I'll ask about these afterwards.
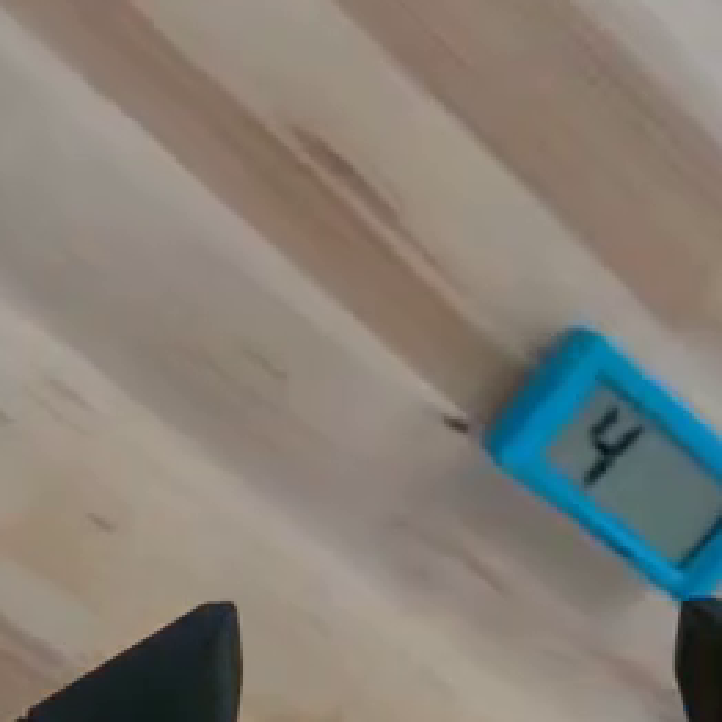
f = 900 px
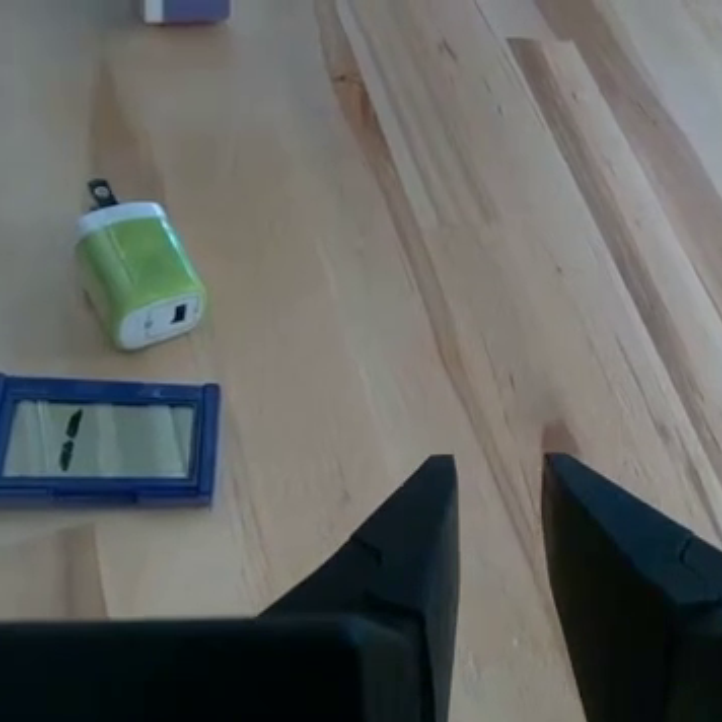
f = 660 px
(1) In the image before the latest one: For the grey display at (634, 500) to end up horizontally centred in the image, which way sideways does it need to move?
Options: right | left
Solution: left
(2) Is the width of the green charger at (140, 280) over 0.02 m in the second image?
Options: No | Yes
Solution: Yes
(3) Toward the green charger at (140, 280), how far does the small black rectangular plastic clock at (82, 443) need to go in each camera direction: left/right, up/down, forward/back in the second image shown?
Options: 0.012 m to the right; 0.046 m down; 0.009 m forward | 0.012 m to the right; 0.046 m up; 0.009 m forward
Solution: 0.012 m to the right; 0.046 m up; 0.009 m forward
